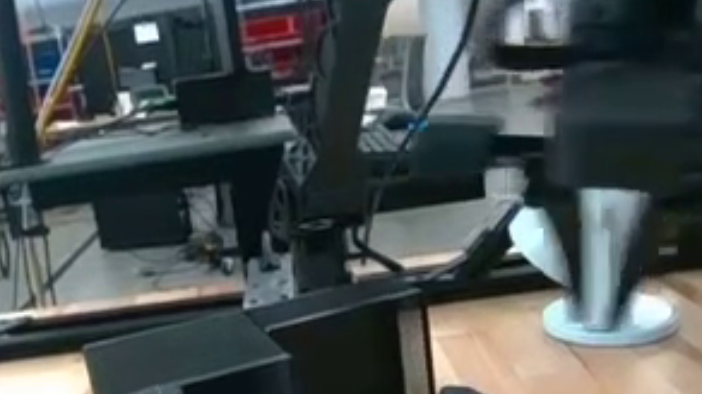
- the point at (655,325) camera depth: 55.8 centimetres
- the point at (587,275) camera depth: 60.1 centimetres
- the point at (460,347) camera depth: 56.3 centimetres
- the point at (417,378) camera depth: 47.5 centimetres
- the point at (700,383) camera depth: 48.8 centimetres
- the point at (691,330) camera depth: 55.9 centimetres
